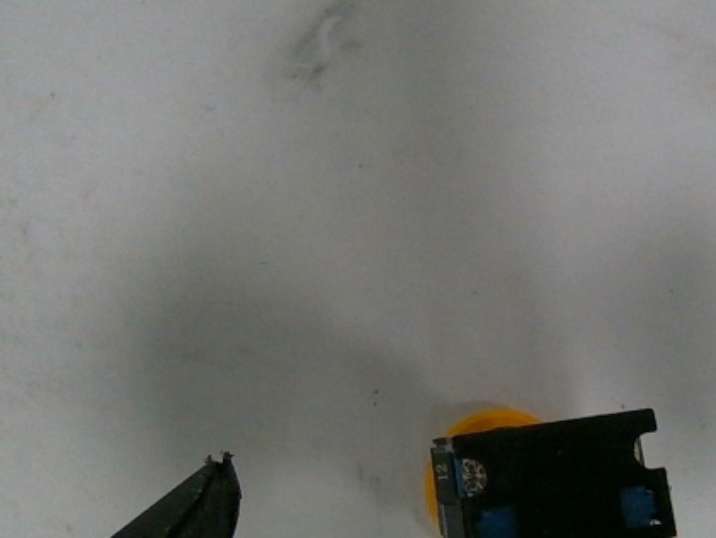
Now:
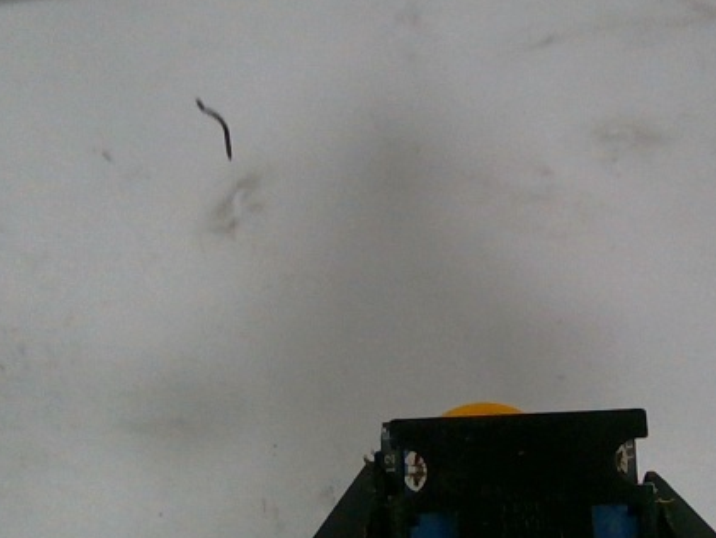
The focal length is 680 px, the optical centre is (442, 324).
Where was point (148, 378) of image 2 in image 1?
[201, 284]
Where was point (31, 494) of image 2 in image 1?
[44, 435]
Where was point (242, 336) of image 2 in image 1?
[331, 233]
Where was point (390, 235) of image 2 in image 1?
[540, 103]
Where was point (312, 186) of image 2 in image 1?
[431, 21]
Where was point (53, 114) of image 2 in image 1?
out of view
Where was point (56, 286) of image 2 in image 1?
[71, 142]
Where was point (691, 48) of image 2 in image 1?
out of view
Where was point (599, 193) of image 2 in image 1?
out of view
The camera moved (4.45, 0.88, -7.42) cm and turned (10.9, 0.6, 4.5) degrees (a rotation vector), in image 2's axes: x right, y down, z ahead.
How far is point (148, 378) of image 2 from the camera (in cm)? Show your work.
In image 1: (201, 284)
Lens distortion: small
Corrected for the turn = (201, 284) rotated by (-10.9, -0.6, -4.5) degrees = (193, 434)
Parallax in y = 434 - 378 = 56 px
Pixels from centre = 434 - 324 = 110 px
Depth = (focal length · move down - pixels from centre · move ahead) / parallax = (680 · 0.88 - 110 · (-7.42)) / 56 = (598.4 - (-816.2)) / 56 = 1414.6 / 56 = 25.3 cm
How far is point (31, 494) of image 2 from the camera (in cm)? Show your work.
In image 1: (44, 435)
Lens distortion: small
Corrected for the turn = (44, 435) rotated by (-10.9, -0.6, -4.5) degrees = (27, 609)
Parallax in y = 609 - 494 = 115 px
Pixels from centre = 609 - 324 = 285 px
Depth = (focal length · move down - pixels from centre · move ahead) / parallax = (680 · 0.88 - 285 · (-7.42)) / 115 = (598.4 - (-2114.7)) / 115 = 2713.1 / 115 = 23.6 cm
